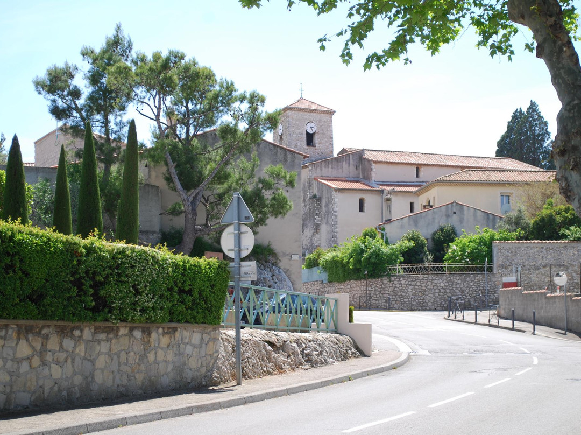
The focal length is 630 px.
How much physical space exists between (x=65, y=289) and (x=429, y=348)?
14.4 meters

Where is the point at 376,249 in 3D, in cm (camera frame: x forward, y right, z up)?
(4362, 594, -221)

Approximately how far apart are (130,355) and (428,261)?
3829 cm

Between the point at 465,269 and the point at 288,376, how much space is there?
104 feet

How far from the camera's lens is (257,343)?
12.9m

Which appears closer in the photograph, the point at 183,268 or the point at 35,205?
the point at 183,268

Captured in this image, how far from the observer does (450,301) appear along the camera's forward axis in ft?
122

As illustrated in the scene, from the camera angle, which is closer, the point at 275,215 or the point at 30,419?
the point at 30,419

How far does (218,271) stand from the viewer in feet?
38.4

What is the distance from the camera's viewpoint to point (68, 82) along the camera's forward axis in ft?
107

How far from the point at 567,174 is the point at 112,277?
6.39 m

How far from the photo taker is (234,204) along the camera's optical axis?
38.7ft

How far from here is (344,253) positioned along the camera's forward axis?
4588 centimetres

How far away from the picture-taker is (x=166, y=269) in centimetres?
1047

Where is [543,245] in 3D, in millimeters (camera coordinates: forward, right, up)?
(39844, 15958, -1784)

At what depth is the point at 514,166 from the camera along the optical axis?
67562 millimetres

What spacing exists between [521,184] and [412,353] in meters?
39.4

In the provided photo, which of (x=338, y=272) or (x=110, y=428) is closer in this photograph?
(x=110, y=428)

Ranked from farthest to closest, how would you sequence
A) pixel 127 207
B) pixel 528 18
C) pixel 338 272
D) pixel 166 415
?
pixel 338 272 → pixel 127 207 → pixel 166 415 → pixel 528 18

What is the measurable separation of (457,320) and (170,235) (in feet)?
51.5

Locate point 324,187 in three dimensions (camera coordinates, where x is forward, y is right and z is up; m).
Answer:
(61.28, 3.27, 2.90)

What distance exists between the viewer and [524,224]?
4550 centimetres

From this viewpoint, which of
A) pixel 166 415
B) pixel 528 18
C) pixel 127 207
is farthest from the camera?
pixel 127 207
